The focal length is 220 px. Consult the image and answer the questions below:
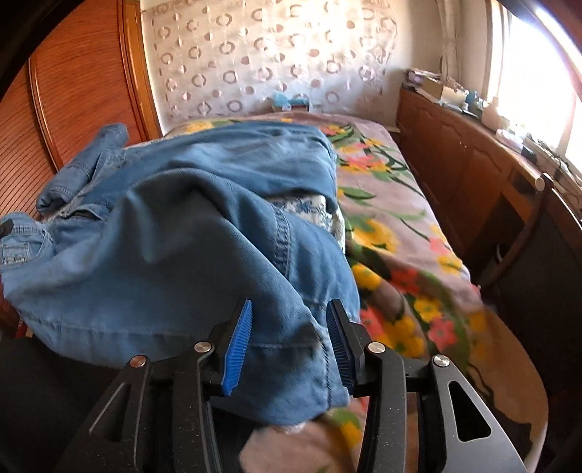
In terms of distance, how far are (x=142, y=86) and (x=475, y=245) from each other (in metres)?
2.12

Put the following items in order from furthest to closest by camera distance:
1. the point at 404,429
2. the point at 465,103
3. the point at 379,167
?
the point at 465,103 > the point at 379,167 > the point at 404,429

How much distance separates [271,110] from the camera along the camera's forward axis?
5.905 feet

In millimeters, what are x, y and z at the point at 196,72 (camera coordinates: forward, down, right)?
(1501, -1560, -842)

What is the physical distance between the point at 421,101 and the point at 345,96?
25.68 inches

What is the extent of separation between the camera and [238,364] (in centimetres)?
7.9

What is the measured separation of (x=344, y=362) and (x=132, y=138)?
4.724 feet

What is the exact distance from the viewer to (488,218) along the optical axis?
843 millimetres

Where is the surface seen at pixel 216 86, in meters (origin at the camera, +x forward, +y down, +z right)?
(1.621, -1.436, -0.665)

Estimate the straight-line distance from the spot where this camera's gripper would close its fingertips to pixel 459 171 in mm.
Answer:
1444

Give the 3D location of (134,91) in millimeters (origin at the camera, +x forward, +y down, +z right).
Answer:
(858, -893, -894)

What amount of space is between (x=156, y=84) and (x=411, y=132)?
7.828ft

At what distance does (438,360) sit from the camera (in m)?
0.06

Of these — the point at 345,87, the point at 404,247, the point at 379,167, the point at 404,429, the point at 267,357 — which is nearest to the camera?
the point at 404,429

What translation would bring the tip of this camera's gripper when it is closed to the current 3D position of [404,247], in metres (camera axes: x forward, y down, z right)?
(0.324, -0.035, 0.240)

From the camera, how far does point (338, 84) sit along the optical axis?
1.57 meters

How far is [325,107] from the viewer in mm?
1739

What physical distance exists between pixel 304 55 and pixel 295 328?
2073 mm

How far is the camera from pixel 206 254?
13.1 centimetres

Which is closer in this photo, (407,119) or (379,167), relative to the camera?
(379,167)

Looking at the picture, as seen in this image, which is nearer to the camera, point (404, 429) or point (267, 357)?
point (404, 429)

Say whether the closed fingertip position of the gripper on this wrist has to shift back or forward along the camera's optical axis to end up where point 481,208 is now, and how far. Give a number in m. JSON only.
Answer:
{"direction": "forward", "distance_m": 0.766}

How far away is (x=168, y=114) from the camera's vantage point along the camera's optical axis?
1.80 meters

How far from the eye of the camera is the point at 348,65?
4.672 ft

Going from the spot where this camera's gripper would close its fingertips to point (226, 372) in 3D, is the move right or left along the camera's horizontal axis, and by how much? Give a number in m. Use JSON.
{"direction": "left", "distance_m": 0.023}

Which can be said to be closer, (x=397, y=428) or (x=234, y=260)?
(x=397, y=428)
